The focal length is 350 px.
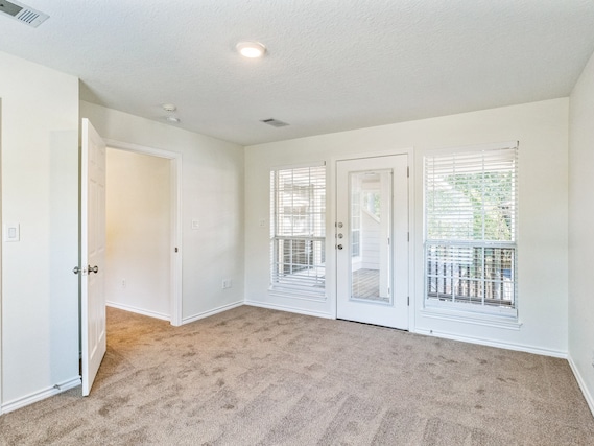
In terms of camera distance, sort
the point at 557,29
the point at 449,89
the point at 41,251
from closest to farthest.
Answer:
the point at 557,29, the point at 41,251, the point at 449,89

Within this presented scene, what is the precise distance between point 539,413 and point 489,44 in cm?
241

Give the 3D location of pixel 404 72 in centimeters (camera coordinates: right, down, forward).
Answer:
(81, -113, 262)

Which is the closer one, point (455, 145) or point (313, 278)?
point (455, 145)

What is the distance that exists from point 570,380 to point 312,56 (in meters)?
3.15

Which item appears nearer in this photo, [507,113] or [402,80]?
[402,80]

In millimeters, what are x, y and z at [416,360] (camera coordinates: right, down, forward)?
(1070, 1241, 3144)

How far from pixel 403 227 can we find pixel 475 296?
40.0 inches

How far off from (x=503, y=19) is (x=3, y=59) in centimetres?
313

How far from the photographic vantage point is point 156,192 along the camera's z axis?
451cm

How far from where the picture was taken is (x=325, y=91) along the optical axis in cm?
301

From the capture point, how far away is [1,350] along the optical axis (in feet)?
7.47

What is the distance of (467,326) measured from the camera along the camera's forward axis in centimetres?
364

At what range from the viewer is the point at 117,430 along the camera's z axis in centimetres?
208

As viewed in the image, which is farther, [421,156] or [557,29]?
[421,156]

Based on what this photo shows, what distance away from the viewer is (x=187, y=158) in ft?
14.0

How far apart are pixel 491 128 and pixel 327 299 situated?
269 cm

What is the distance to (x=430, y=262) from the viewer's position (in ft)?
12.6

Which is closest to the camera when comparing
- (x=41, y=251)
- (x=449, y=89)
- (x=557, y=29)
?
(x=557, y=29)

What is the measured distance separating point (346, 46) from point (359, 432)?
94.3 inches

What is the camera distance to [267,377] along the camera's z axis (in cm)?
280

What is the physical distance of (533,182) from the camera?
331cm

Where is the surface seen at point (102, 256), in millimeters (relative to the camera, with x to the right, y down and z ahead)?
(-1792, 308, 3178)
